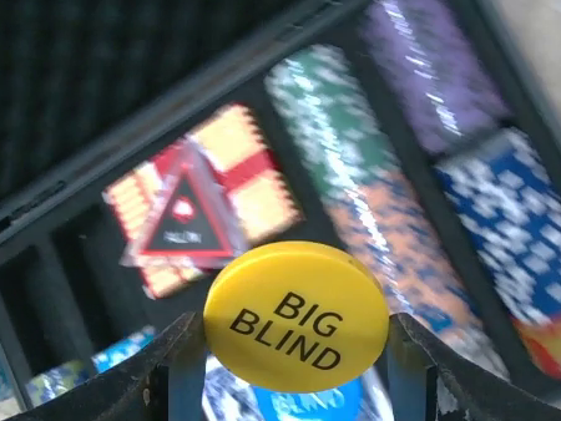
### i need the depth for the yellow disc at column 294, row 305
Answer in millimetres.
Looks like 138 mm.

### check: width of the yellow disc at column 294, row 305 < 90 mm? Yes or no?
yes

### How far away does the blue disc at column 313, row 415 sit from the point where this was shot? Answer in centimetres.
The camera is 24.3 cm from the blue disc at column 313, row 415.

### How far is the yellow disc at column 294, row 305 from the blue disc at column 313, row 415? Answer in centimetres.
Best guess: 11.9 cm.

